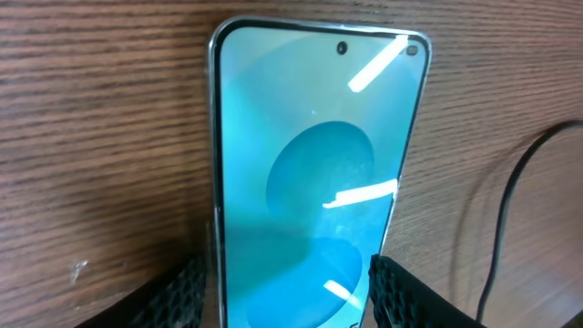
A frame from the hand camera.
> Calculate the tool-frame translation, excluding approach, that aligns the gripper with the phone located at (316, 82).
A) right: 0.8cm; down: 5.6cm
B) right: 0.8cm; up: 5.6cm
B)
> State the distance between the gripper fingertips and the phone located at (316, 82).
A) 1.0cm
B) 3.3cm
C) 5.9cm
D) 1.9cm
C)
